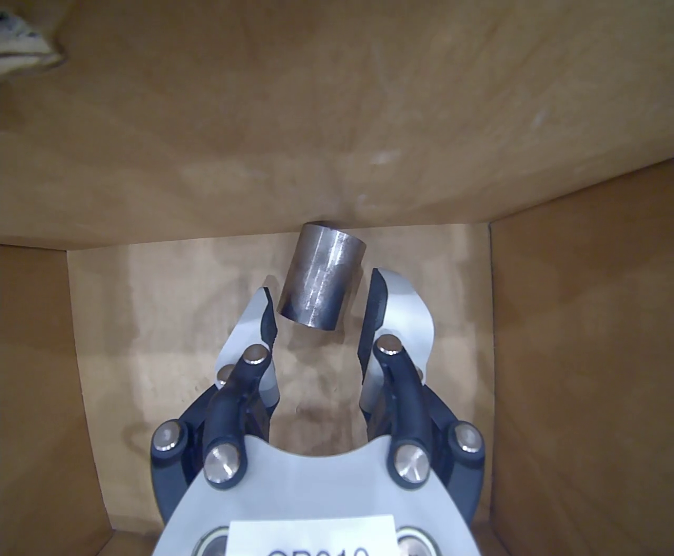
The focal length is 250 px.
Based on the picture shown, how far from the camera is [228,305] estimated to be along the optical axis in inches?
15.26

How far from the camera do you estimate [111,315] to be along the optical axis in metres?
0.397

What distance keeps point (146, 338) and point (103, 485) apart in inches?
10.96

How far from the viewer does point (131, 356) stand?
15.66 inches

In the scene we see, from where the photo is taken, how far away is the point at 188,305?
1.282 ft

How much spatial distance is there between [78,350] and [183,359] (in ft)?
0.623

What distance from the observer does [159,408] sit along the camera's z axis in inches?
15.68

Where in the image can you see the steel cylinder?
(321,277)

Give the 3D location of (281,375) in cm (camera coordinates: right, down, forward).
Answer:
(-7.6, 14.7, 39.1)

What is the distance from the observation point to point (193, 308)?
1.282 ft

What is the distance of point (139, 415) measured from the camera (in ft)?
1.313

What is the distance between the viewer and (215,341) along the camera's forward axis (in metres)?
0.391

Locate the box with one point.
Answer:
[580,316]

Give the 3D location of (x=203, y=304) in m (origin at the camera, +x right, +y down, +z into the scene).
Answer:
(-0.197, 0.039, 0.390)
